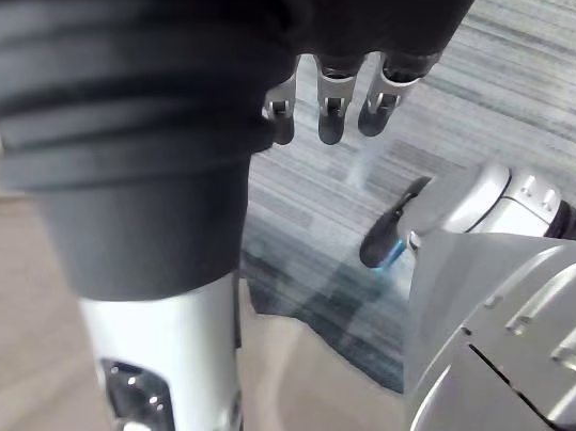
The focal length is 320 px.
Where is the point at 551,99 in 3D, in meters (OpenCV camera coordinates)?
(0.425, -0.187, 0.515)

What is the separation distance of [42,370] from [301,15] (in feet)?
1.001

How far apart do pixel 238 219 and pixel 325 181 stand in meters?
0.566

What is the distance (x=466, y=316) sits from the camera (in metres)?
0.151

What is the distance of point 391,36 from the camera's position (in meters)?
0.092

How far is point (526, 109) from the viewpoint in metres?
0.524

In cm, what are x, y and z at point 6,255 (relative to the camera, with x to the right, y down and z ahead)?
(-29.4, 4.2, 33.9)

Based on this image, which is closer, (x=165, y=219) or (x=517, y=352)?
(x=165, y=219)

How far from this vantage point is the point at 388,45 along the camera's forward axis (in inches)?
3.80

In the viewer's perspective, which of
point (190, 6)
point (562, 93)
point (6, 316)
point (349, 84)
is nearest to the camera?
point (190, 6)

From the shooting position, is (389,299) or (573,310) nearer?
(573,310)

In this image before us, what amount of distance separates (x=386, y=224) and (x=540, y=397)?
1.584ft

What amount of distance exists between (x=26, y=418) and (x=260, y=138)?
27.0 cm

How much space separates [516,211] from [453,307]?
157mm

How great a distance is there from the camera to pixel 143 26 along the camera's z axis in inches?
1.68

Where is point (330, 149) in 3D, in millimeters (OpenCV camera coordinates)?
(81, -124, 611)

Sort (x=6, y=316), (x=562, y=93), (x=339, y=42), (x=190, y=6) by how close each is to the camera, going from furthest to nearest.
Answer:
(x=562, y=93) > (x=6, y=316) > (x=339, y=42) > (x=190, y=6)

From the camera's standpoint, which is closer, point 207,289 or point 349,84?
point 207,289

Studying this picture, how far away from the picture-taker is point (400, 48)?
0.100m

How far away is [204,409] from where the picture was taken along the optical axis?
0.060 m

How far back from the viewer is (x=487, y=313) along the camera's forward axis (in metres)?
0.139

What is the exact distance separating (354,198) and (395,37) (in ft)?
1.713

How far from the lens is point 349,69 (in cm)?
12.8
